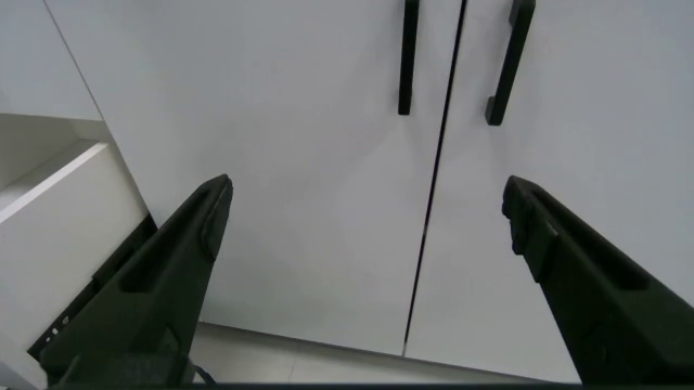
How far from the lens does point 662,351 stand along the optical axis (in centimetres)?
6.1

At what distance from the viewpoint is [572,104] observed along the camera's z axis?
294 mm

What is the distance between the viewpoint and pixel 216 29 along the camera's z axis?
313mm

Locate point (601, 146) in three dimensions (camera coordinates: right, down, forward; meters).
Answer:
(0.232, -0.046, 0.313)

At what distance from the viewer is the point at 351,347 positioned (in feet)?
2.132

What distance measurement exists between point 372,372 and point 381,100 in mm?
527

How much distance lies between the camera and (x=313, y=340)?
66.3cm

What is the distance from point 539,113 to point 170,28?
341 mm

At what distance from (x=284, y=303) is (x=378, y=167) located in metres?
0.338

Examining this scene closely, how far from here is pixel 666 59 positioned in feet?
0.855

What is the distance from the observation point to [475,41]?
27.7cm

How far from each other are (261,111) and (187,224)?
0.282 metres

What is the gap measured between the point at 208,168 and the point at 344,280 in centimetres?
24.6

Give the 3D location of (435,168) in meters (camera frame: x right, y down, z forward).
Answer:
(0.095, -0.030, 0.366)

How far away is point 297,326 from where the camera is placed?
0.638 m

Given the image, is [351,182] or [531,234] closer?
[531,234]

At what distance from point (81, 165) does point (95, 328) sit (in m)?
0.437

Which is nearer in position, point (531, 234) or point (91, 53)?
point (531, 234)

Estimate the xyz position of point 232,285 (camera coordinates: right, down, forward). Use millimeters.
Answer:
(-189, 151, 595)

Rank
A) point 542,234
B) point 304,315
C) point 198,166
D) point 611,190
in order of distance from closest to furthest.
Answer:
point 542,234, point 611,190, point 198,166, point 304,315

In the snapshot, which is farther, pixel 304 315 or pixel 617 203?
pixel 304 315

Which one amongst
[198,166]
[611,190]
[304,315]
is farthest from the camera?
[304,315]

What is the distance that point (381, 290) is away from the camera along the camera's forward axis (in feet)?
1.696
